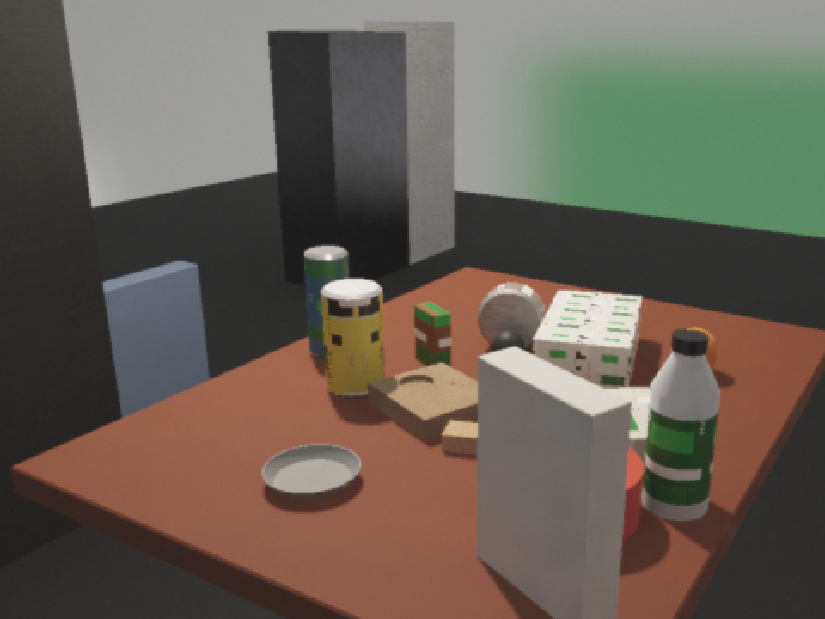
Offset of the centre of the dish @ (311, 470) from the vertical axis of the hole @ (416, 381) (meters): 0.191
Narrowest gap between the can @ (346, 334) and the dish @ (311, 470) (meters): 0.131
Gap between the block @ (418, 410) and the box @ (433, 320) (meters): 0.027
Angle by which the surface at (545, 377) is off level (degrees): 0
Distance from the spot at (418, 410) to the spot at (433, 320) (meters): 0.160
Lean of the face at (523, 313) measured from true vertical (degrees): 0
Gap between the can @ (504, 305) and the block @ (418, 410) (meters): 0.108
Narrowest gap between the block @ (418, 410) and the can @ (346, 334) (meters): 0.011
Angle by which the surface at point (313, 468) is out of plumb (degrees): 89
